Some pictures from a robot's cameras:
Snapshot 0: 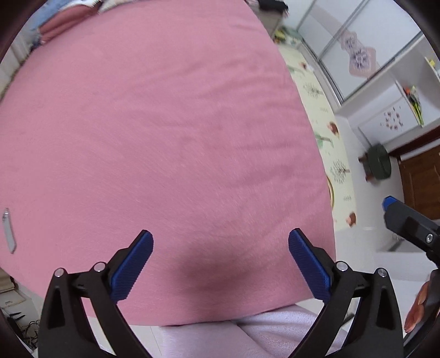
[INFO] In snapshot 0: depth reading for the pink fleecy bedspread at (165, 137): 33cm
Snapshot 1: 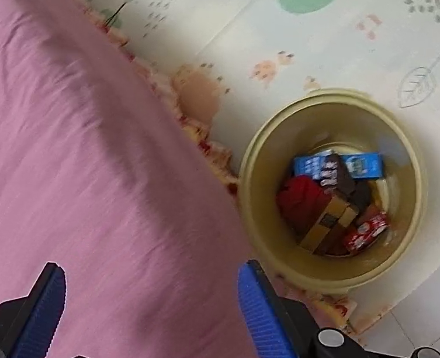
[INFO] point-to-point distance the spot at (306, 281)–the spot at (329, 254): 22cm
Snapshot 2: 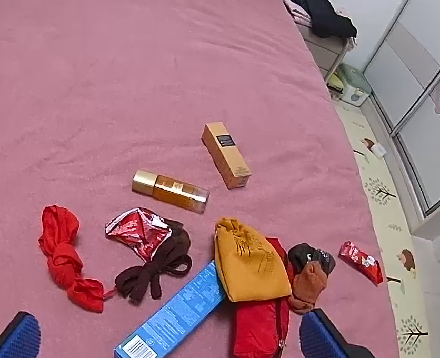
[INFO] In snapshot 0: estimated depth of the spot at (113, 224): 28cm
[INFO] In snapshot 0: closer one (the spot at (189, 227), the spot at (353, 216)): The spot at (189, 227)
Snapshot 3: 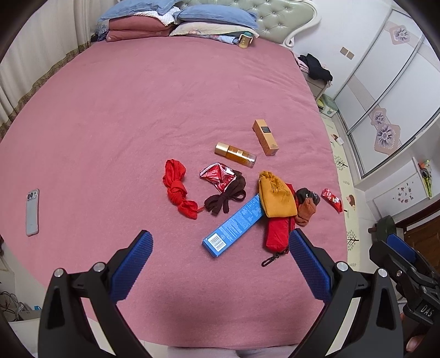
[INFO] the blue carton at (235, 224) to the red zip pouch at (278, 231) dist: 11cm
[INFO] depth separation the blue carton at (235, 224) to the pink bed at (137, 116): 13cm
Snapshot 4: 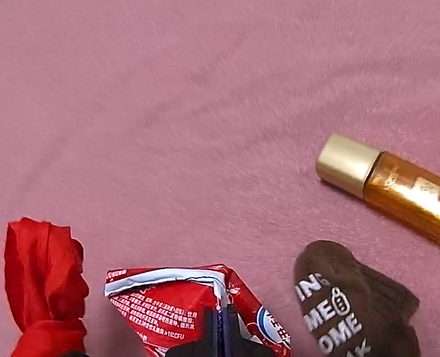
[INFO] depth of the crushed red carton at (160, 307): 13cm
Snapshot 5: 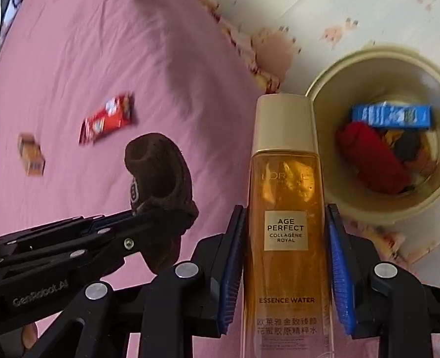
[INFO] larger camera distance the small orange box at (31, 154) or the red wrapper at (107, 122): The small orange box
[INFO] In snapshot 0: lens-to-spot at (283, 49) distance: 125cm
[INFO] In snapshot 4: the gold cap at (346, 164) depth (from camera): 19cm
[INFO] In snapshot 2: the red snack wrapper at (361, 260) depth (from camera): 52cm
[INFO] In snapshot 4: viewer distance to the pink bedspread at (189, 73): 30cm
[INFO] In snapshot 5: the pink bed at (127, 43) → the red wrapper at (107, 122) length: 12cm
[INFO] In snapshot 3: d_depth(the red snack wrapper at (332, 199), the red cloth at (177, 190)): 10cm
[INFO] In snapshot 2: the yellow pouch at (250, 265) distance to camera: 39cm
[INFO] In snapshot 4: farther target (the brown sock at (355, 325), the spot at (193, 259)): The spot at (193, 259)
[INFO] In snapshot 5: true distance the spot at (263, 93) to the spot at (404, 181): 36cm
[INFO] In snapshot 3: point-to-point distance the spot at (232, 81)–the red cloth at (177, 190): 58cm
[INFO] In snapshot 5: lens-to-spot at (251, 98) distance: 44cm
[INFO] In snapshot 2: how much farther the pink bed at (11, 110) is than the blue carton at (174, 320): 17cm
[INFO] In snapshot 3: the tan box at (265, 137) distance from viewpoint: 48cm
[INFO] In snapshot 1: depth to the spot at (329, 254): 68cm
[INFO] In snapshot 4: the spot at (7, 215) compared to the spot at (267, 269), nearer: The spot at (267, 269)
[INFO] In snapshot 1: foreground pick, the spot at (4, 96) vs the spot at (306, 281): The spot at (4, 96)
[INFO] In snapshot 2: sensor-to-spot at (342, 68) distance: 203cm
